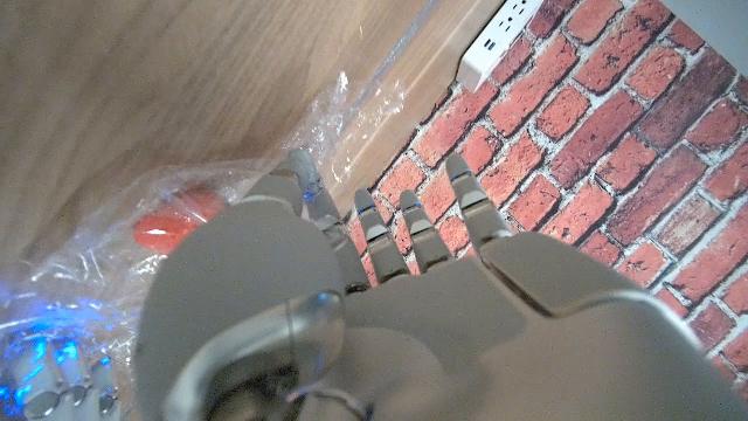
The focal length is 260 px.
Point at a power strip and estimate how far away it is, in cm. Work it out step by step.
Location: (489, 47)
Endpoints: (484, 29), (509, 48)
Apparent size = sqrt((509 - 484)^2 + (48 - 29)^2) = 31 px
True size ≈ 4.9 cm
Depth = focal length * true size / apparent size = 260 * 4.9 / 31 = 41.1 cm
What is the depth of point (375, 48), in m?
0.214
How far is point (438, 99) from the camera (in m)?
0.507
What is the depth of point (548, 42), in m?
0.475
